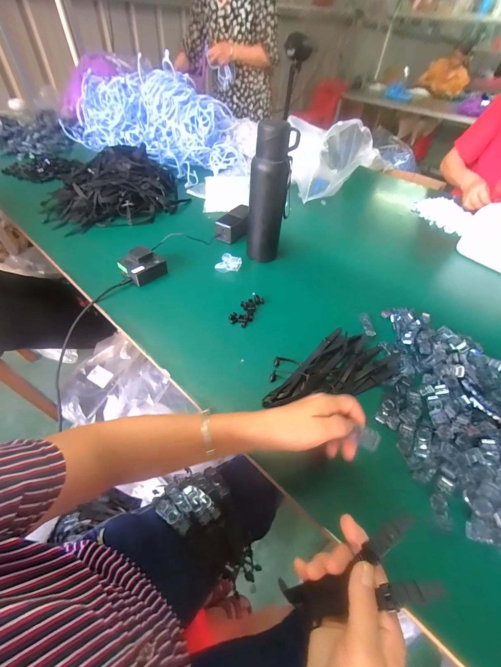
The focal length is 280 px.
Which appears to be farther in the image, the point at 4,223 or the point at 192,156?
the point at 4,223

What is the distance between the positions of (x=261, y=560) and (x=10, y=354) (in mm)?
1363

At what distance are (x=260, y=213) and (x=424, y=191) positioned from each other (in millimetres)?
974

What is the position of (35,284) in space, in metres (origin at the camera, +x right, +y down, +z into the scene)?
(-0.786, -0.180, 1.007)

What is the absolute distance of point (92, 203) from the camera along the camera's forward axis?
0.753m

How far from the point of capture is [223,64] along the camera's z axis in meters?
1.399

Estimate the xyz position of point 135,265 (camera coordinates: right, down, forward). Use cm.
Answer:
(-24.4, -14.6, 58.9)

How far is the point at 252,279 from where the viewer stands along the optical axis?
27.42 inches

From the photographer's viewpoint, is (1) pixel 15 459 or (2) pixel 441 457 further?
(2) pixel 441 457

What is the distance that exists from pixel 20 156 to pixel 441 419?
5.216 feet

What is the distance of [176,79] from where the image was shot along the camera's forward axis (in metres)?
1.036

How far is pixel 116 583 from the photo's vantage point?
0.330 m

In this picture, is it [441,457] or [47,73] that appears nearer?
[441,457]

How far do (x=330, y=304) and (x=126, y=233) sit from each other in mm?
611

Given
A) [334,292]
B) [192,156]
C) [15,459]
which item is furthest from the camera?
[192,156]

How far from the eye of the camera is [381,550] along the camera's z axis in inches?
8.88

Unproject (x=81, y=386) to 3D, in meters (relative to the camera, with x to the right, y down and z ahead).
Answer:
(-0.644, 0.202, 1.051)

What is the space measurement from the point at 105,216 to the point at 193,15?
1522 millimetres

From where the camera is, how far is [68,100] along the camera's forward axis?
134.9cm

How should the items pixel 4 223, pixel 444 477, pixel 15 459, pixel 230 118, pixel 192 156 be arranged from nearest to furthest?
pixel 15 459
pixel 444 477
pixel 192 156
pixel 230 118
pixel 4 223

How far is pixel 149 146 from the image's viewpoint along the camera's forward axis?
108.7 centimetres

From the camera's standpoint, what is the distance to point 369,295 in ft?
2.750

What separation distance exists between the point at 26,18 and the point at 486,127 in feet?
8.170
